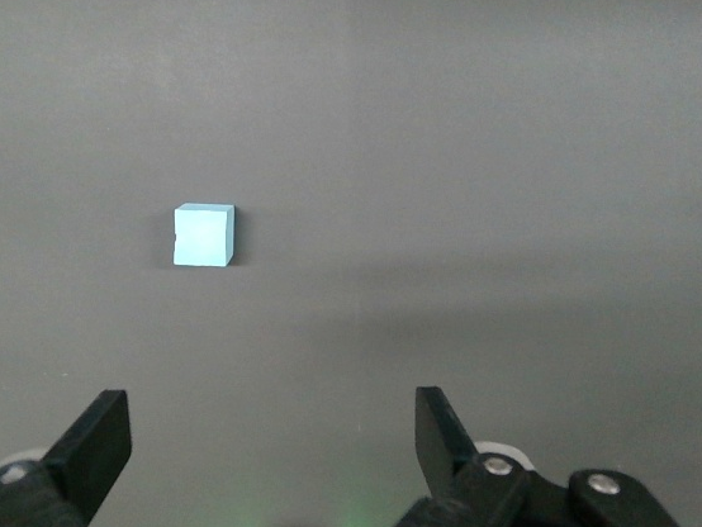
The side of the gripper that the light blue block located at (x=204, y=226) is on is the left.
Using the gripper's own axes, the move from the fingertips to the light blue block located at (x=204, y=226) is 10.0 cm to the left, 3.9 cm up and 37.5 cm forward.
